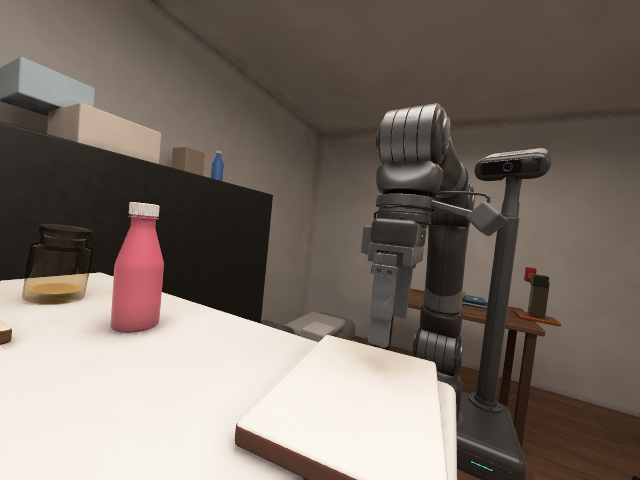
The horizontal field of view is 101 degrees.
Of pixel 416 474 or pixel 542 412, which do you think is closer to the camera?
pixel 416 474

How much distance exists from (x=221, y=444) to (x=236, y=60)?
8.498ft

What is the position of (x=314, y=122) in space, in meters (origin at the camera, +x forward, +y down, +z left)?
(3.217, -1.432, 0.067)

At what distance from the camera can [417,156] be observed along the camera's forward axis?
0.980ft

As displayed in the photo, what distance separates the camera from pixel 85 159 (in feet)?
2.993

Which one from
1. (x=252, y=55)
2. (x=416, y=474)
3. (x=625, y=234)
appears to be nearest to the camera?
(x=416, y=474)

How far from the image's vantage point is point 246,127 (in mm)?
2432

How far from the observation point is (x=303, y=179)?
340.7cm

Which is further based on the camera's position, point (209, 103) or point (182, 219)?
point (209, 103)

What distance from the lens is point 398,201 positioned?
296 millimetres

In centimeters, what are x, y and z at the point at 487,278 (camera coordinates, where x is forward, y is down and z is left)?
(275.5, 40.2, -174.8)

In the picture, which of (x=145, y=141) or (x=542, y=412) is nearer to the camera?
(x=145, y=141)

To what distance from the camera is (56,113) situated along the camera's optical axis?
104.1 cm

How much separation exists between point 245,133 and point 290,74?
25.10 inches

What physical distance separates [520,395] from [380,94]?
2528 millimetres

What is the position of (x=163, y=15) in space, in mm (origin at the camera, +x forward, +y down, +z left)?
(1693, -1440, 1004)

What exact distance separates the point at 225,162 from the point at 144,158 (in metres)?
1.140

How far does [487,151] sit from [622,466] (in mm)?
2617

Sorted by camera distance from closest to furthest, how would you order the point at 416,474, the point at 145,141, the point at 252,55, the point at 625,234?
the point at 416,474 → the point at 145,141 → the point at 252,55 → the point at 625,234

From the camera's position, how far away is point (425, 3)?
144.7 centimetres

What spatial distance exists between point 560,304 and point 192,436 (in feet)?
10.913

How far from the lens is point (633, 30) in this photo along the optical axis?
4.862 feet

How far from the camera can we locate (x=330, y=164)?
11.772ft
